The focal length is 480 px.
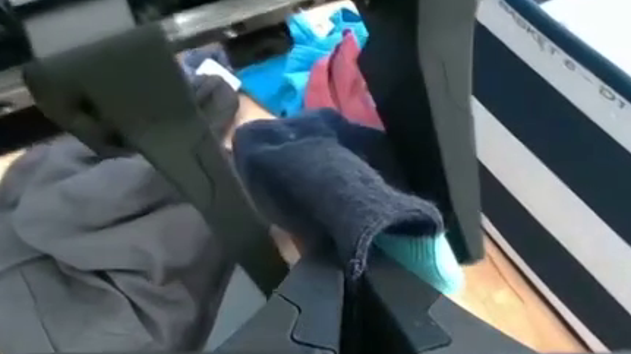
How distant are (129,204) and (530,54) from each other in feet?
0.962

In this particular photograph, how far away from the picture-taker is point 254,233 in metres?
0.104

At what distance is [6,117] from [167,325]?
260 millimetres

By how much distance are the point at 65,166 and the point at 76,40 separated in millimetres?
342

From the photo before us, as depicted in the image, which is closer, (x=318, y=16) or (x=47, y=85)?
(x=47, y=85)

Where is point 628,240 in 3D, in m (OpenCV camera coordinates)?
(0.180, 0.037, 0.277)

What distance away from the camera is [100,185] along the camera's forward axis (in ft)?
1.181

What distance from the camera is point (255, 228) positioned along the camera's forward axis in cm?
10.4

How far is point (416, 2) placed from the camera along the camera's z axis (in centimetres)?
10.8

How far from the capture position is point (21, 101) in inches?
4.33

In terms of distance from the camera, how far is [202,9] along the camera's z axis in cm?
11.2

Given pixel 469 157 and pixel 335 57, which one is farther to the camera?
pixel 335 57

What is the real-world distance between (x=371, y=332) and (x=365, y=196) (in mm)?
33

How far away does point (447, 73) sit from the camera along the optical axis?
0.114m

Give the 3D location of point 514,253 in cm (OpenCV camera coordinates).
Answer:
(17.4, 6.7, 42.0)

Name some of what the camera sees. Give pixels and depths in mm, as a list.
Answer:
- bin wall (614, 113): 231 mm

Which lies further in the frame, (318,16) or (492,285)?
(318,16)

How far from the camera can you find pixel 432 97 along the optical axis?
0.372ft
